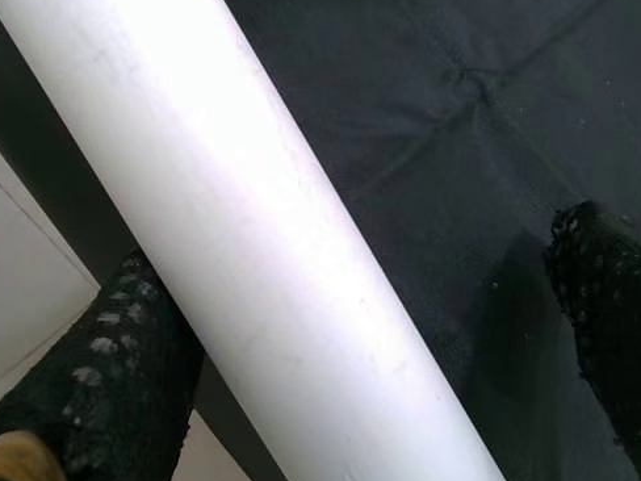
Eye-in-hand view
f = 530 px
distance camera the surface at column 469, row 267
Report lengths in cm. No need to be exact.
10 cm
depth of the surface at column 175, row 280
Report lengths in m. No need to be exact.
0.07 m
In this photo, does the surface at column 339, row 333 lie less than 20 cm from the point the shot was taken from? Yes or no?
yes
